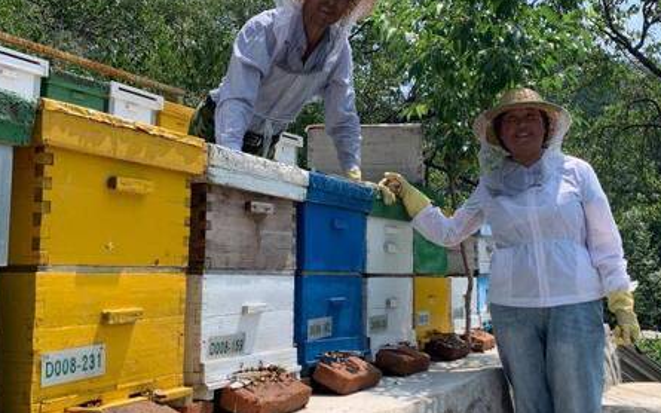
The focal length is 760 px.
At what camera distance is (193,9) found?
12396 millimetres

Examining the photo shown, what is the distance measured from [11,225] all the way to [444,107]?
290 cm

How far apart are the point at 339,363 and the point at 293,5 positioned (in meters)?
1.48

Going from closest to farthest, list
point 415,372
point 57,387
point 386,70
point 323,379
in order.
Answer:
1. point 57,387
2. point 323,379
3. point 415,372
4. point 386,70

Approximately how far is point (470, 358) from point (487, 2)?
192 cm

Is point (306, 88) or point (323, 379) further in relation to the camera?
point (306, 88)

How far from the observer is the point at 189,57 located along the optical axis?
38.0ft

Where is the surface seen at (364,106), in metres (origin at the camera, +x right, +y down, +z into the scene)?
(0.54, -1.58, 11.96)

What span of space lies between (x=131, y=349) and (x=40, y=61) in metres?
2.81

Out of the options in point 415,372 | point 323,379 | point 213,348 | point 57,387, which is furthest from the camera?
point 415,372

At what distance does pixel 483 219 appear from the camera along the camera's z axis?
3.50 metres

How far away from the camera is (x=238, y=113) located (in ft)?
9.89

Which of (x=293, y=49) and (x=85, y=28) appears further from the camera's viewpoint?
(x=85, y=28)

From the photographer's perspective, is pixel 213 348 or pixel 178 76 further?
pixel 178 76

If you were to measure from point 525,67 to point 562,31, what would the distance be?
452mm

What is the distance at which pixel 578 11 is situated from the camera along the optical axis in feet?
14.8

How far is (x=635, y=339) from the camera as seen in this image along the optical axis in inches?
132

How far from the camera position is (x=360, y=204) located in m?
3.21

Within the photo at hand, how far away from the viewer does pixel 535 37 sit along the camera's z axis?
400cm

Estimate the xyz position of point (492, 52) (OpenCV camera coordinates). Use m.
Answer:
(0.84, -0.80, 3.93)

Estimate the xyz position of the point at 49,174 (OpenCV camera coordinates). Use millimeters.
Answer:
(-632, -72, 1753)

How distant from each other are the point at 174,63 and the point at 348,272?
29.5 ft

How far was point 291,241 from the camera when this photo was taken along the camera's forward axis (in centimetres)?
272
